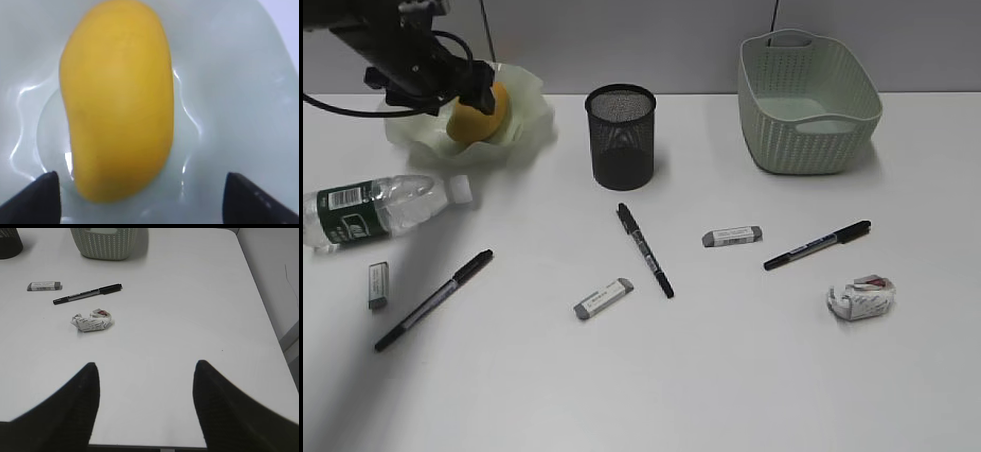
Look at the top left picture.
Prompt: Give the vertical distance between the gripper's pointing direction and the plate located at x=253, y=72 in the hand-mounted camera view. Reply in plain English.
Response: Aligning the fingers with the plate located at x=253, y=72, as seen in the wrist camera, takes a vertical move of 3.7 centimeters up.

Prompt: So is the plate located at x=253, y=72 left of the fingers, or right of them? Reply in plain English.
Response: For alignment with the plate located at x=253, y=72, the direction of travel is right.

Prompt: remaining end effector advance to the plate located at x=253, y=72? Reply in plain English.
Response: Along where the gripper points, the separation between its tips and the plate located at x=253, y=72 is 5.7 centimeters.

